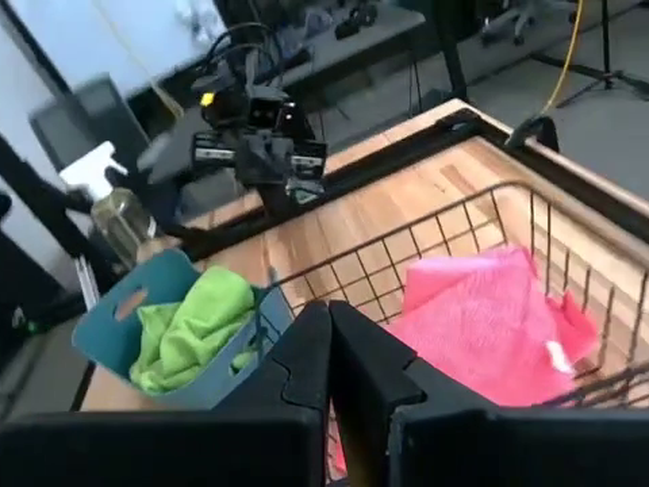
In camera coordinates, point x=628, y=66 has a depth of 2.6 metres.
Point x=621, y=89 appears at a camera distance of 2.4 metres.
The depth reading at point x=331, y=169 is 0.9 metres.
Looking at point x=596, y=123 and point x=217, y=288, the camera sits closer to point x=217, y=288.
